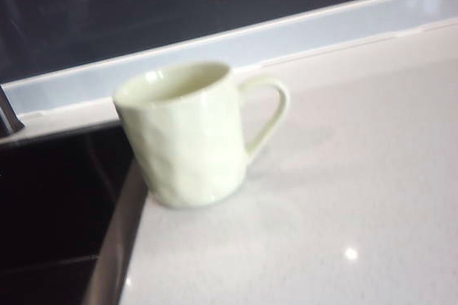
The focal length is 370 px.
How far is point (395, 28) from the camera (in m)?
0.53
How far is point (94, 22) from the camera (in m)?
0.56
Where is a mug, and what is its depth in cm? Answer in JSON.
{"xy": [179, 113], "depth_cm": 24.4}
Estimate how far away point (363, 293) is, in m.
0.20
